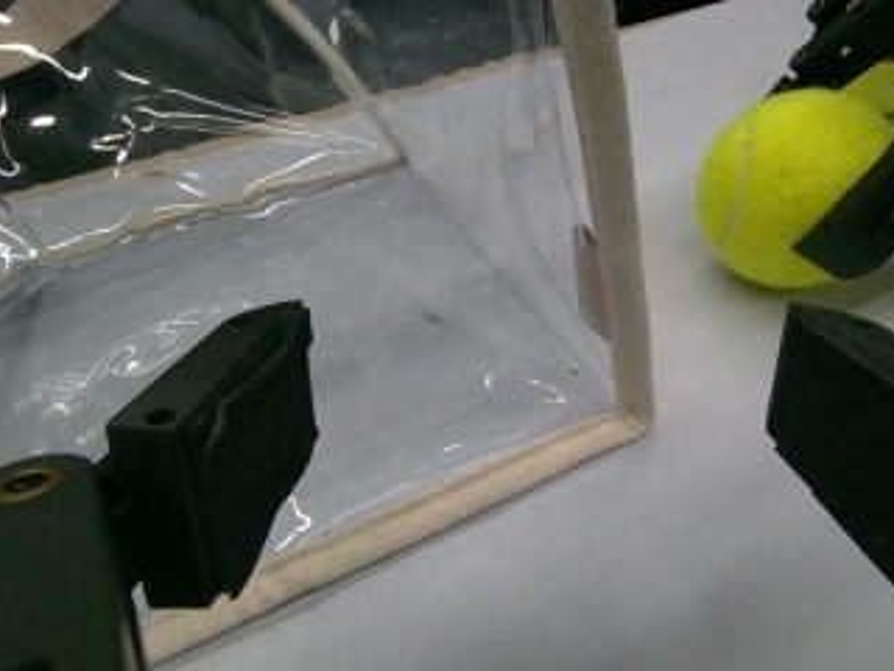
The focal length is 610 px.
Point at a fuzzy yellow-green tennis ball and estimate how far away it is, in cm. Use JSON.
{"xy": [789, 157], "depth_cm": 19.2}
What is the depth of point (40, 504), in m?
0.06
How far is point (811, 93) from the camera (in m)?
0.20
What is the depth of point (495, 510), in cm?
16.9
